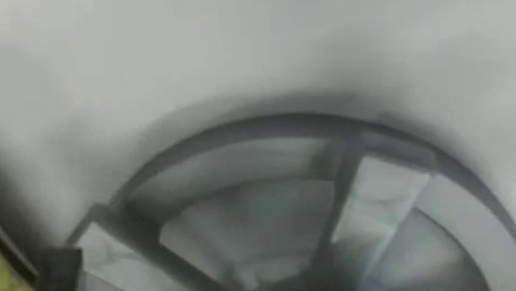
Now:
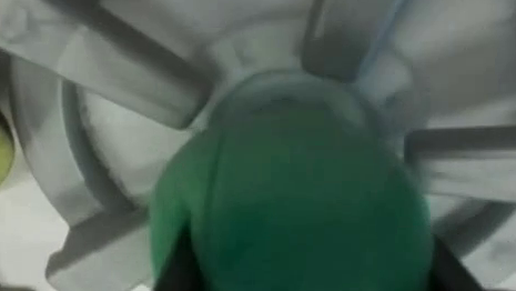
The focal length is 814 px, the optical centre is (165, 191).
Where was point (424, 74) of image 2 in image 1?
out of view
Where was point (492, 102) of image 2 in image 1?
out of view
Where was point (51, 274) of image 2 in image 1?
out of view
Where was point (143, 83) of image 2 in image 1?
out of view
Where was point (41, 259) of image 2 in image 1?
out of view
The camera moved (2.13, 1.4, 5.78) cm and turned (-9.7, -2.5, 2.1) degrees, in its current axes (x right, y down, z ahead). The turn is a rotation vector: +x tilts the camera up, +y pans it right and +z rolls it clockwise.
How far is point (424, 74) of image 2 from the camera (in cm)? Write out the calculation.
Match in image 1: out of view, so can't triangulate
Estimated depth ≈ 17.5 cm
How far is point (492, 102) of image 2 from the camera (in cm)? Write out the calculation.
Match in image 1: out of view, so can't triangulate
Estimated depth ≈ 17.6 cm
